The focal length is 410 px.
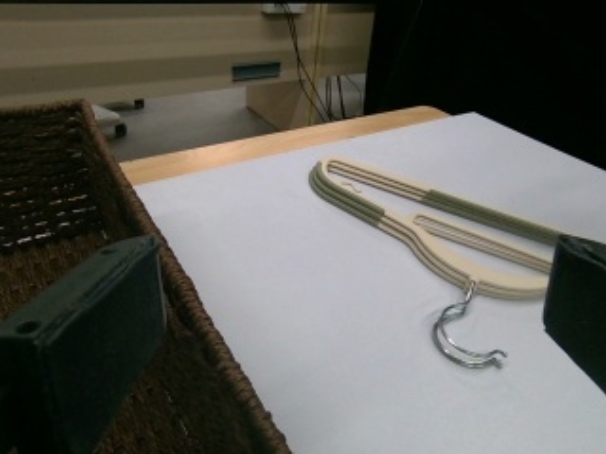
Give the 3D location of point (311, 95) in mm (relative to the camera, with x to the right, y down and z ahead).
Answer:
(38, -572, 1784)

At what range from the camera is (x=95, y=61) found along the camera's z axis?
128.6 centimetres

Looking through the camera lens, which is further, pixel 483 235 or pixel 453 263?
pixel 483 235

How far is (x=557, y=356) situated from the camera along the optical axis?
11.93 inches

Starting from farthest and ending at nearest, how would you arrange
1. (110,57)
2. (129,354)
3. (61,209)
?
(110,57) > (61,209) > (129,354)

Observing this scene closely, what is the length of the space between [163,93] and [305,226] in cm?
124.6

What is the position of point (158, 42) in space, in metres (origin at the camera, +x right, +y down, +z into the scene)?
(-0.476, -0.607, 1.354)

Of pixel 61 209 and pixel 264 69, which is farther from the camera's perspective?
pixel 264 69

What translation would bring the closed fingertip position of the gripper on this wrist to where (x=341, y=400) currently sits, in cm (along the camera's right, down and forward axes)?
(1.3, 10.4, 14.9)

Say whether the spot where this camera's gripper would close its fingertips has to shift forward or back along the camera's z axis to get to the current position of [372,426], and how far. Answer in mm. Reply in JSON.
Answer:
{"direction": "forward", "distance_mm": 136}

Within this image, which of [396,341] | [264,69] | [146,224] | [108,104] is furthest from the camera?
[108,104]

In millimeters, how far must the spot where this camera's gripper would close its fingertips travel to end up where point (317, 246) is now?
273

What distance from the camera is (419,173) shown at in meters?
0.521

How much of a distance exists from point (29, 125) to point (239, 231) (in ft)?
0.607

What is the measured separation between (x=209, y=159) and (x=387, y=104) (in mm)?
1208

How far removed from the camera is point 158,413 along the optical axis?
9.51 inches

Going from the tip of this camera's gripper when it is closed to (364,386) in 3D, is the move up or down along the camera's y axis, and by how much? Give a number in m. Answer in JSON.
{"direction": "down", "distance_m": 0.099}

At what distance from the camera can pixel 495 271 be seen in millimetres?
378

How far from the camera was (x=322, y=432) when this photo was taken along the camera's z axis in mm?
244

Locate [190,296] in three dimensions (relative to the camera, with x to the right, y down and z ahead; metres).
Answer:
(-0.044, 0.027, 0.162)

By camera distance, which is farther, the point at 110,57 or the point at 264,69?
the point at 264,69

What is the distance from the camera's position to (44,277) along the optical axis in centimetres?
31.9

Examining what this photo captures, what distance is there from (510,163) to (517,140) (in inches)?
3.84

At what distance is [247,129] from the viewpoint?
200.6 cm

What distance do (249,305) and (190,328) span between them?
16.3cm

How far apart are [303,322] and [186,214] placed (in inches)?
6.86

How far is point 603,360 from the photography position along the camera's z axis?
7.6cm
